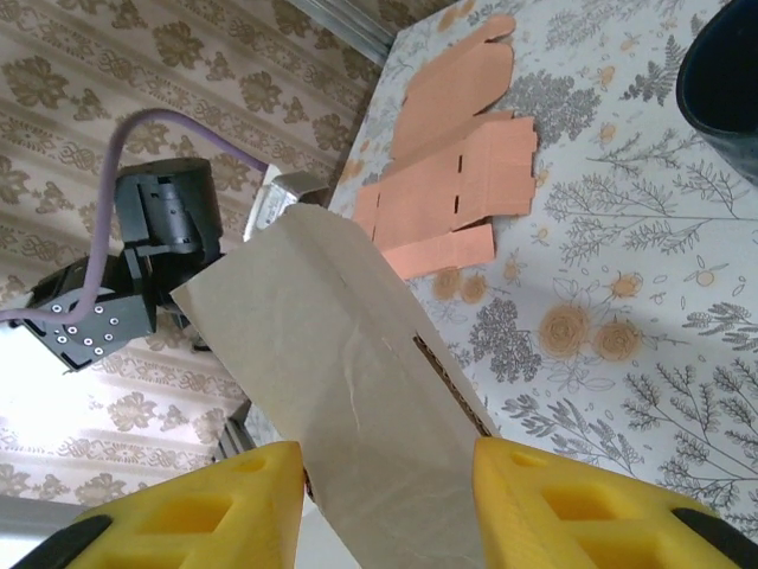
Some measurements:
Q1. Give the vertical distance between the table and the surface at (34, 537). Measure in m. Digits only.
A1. 0.256

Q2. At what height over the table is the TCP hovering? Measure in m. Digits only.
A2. 0.237

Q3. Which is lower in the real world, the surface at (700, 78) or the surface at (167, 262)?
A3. surface at (700, 78)

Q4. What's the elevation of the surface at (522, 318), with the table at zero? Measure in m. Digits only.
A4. 0.000

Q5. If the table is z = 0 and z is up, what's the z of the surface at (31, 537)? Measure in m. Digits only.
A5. 0.258

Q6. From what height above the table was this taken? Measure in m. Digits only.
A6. 0.299

